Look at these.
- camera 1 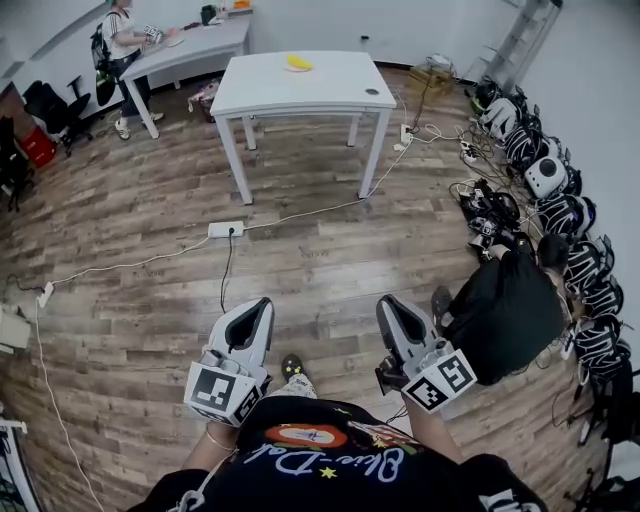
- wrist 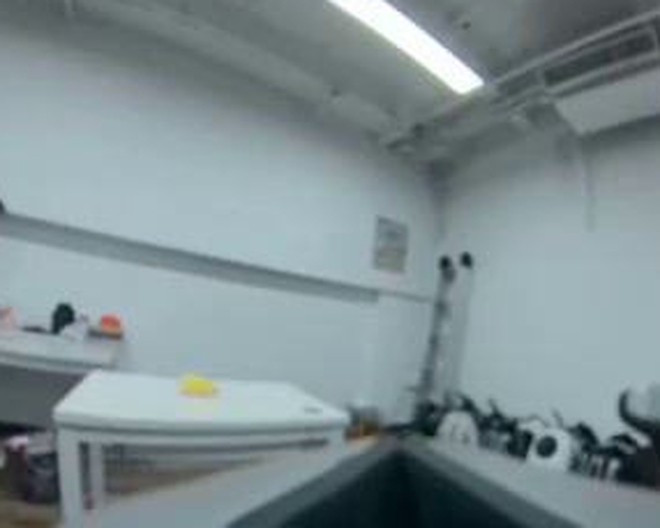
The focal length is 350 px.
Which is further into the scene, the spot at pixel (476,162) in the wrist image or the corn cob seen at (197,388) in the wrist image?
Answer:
The spot at pixel (476,162) in the wrist image
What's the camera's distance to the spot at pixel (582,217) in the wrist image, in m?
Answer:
2.46 meters
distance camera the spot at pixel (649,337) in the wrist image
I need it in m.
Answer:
1.82 meters
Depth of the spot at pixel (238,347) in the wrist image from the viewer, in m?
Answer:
2.81 meters
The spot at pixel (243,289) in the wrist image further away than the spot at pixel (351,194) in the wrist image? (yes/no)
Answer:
No
